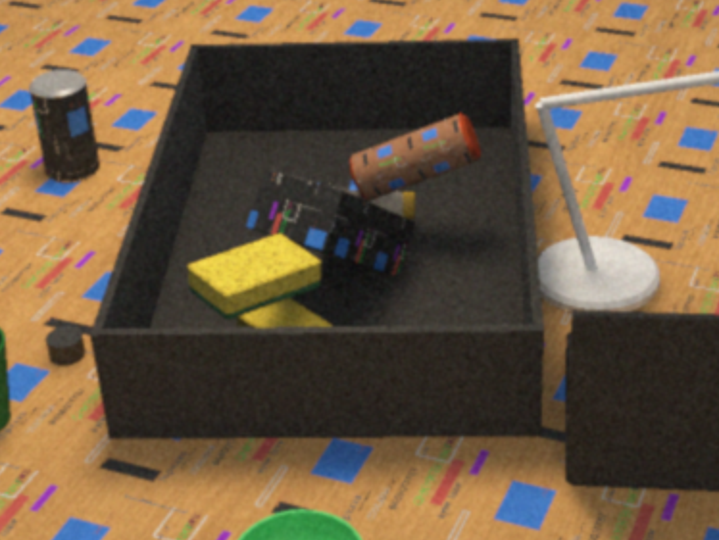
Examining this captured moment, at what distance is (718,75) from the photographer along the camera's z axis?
4.606 feet

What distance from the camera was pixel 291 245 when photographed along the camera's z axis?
1434 mm

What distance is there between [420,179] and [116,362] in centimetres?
41.5

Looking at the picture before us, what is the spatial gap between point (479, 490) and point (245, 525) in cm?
20.6

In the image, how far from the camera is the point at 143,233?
4.890 ft

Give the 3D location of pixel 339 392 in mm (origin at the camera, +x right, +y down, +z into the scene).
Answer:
(-18, 111, 1332)

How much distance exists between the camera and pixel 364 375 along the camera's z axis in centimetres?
132.0

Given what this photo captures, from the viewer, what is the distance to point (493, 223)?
165.2 cm

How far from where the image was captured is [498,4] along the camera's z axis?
2.160 m

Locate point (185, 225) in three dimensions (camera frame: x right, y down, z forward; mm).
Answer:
(-197, -50, 1680)

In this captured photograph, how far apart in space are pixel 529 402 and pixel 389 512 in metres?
0.164

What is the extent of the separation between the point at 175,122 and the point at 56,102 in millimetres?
155

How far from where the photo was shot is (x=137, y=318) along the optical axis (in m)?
1.460

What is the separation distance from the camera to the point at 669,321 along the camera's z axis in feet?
3.759

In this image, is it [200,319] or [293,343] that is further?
[200,319]
